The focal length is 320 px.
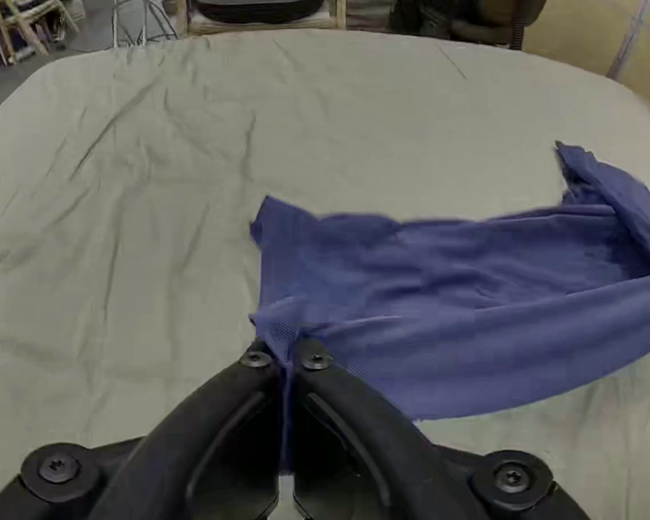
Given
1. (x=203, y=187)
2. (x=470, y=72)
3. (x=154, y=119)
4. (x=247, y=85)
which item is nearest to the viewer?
(x=203, y=187)

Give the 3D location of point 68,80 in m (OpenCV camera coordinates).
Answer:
(-0.545, -0.357, 0.463)

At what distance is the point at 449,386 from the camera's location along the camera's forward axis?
241mm

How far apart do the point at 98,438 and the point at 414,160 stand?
44.9 cm

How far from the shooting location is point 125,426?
0.21m

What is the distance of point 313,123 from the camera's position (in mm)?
413

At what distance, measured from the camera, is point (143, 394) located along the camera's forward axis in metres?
0.23

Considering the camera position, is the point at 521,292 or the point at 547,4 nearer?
the point at 521,292

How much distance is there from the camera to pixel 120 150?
362mm

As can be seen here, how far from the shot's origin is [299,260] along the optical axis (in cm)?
29.5

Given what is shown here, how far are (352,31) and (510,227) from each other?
23.18 inches

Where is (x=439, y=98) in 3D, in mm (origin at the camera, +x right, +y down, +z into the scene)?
(200, -262, 479)

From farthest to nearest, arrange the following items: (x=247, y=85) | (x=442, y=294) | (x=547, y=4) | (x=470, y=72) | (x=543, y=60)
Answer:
(x=547, y=4), (x=543, y=60), (x=470, y=72), (x=247, y=85), (x=442, y=294)

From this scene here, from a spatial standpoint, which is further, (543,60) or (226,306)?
(543,60)

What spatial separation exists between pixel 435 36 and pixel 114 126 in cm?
145.8

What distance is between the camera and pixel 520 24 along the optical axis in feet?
3.17

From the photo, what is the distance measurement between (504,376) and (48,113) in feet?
2.52

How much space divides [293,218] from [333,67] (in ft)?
1.16

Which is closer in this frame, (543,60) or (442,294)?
(442,294)

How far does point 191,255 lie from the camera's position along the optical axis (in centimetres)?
29.8

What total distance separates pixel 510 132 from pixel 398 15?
1.37 meters

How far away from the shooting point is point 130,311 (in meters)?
0.26

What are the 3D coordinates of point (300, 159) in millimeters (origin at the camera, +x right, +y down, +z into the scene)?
(-29, -121, 376)
